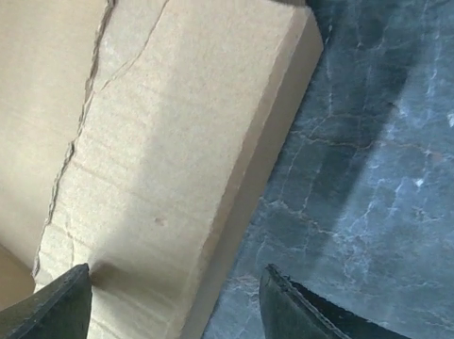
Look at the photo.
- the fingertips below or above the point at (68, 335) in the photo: above
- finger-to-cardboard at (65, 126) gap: 13 centimeters
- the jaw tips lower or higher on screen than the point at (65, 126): lower
